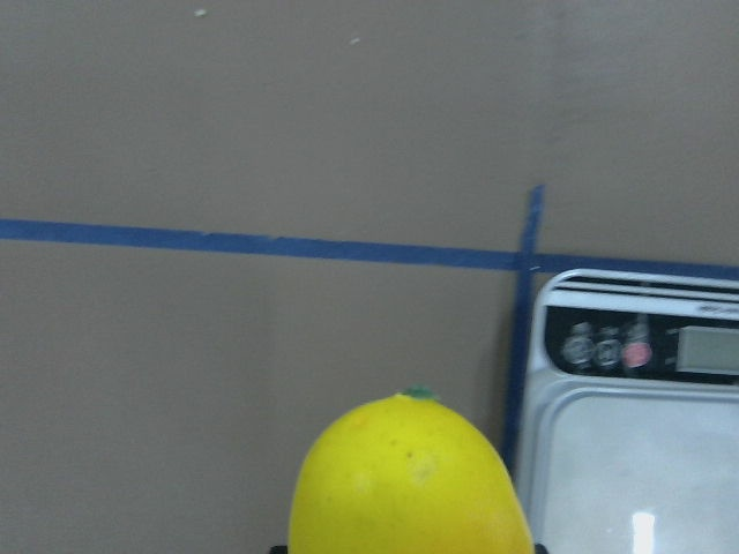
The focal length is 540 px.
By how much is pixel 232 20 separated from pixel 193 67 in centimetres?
3.1

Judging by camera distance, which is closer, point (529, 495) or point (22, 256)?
point (529, 495)

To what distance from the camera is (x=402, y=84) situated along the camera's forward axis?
271mm

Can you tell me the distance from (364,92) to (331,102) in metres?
0.017

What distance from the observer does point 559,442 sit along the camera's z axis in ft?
0.776

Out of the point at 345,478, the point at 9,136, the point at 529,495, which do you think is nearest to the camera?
the point at 345,478

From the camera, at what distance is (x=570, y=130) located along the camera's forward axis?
276 mm

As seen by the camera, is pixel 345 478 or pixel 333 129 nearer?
pixel 345 478

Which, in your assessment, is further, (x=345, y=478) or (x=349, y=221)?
(x=349, y=221)

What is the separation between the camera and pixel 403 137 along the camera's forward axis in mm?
270

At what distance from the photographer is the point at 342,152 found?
269 mm

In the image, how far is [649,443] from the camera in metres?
0.239

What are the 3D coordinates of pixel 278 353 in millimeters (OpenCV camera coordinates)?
(-45, 36, 266)

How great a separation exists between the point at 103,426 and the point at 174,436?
0.035 metres

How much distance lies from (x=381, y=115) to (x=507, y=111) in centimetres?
6.5

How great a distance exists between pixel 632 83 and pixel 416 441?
23.2 cm

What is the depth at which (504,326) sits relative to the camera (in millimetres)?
271

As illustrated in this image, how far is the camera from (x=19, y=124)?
0.258m

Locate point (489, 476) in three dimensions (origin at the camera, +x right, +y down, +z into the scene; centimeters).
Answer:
(3.4, 5.6, 15.2)

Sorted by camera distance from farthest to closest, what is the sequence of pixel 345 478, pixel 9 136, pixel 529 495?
1. pixel 9 136
2. pixel 529 495
3. pixel 345 478

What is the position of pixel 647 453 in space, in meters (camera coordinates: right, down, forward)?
(0.124, 0.077, 0.239)

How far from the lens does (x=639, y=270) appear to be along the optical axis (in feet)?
0.907

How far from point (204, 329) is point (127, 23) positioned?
154 mm
